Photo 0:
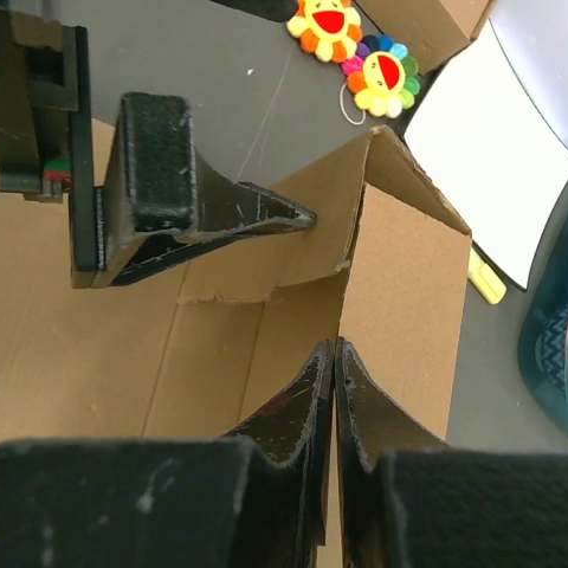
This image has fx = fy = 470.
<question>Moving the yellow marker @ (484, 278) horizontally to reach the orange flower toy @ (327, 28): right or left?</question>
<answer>left</answer>
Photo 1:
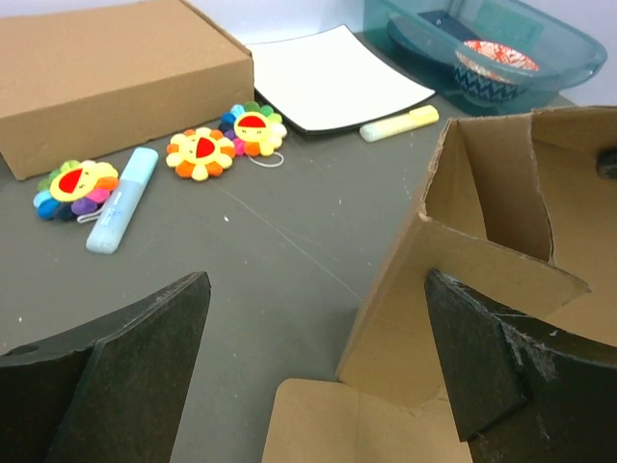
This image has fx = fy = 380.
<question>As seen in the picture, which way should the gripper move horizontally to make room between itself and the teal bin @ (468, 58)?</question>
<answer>left</answer>
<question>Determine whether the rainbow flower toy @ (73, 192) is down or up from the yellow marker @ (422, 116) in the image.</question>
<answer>down</answer>
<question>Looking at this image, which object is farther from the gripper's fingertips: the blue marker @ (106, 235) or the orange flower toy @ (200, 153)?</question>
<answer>orange flower toy</answer>
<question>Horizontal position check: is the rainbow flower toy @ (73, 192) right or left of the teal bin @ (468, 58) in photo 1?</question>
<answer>left</answer>
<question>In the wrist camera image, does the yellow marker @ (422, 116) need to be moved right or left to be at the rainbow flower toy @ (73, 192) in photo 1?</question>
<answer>left</answer>
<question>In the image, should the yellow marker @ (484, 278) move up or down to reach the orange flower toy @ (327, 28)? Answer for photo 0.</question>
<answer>up</answer>
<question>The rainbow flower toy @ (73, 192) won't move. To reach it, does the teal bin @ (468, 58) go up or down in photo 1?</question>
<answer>down</answer>
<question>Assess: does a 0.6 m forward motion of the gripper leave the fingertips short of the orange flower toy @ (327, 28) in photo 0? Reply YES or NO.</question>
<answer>NO</answer>
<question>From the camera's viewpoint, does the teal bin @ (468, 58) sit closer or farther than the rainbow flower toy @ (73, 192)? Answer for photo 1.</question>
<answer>farther</answer>
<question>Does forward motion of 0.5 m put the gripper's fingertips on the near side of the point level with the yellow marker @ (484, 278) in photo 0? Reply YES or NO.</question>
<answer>NO</answer>
